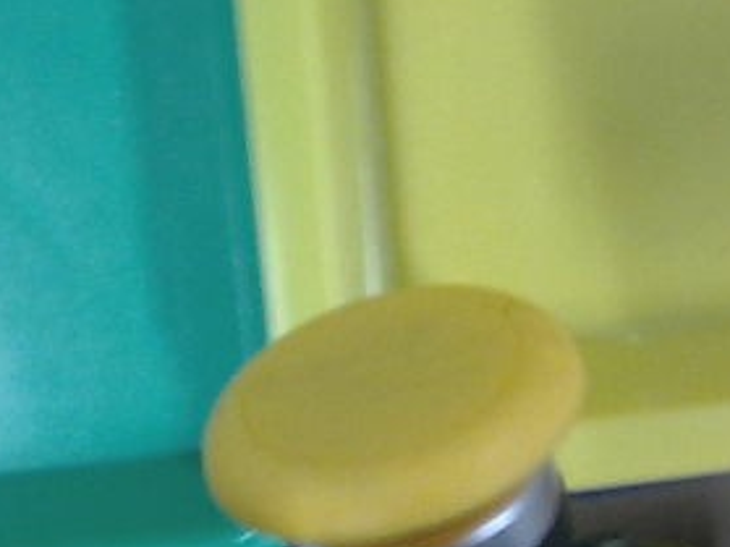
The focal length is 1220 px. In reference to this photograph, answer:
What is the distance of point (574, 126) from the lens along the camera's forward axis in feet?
0.872

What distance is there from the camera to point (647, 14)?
10.33 inches

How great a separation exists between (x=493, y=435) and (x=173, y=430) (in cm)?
16.1

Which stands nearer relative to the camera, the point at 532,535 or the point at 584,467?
the point at 532,535

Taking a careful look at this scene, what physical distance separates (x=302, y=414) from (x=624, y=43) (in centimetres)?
15.8

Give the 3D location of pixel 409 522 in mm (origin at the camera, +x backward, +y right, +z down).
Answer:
(-123, 4, 25)

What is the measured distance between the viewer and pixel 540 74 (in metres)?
0.263

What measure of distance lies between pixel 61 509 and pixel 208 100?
9.4cm

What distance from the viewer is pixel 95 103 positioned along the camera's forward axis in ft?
0.865

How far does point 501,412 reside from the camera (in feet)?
0.422

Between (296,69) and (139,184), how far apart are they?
4.6 cm

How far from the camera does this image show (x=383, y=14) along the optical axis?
259mm

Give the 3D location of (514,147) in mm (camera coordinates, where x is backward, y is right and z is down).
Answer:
(-265, 33, -28)

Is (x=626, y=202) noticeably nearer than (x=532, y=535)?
No

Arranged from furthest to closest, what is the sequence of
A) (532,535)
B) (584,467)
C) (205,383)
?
1. (205,383)
2. (584,467)
3. (532,535)

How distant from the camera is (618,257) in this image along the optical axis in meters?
0.271

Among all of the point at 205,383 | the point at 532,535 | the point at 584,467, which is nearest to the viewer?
the point at 532,535

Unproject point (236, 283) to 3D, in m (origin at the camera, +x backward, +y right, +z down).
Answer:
(-0.272, -0.028, 0.002)

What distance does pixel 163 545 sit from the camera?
257mm

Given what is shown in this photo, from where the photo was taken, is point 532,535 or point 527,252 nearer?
point 532,535

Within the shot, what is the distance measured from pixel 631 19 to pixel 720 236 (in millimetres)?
53

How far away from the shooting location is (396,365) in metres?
0.139

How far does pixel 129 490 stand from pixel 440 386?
0.500ft
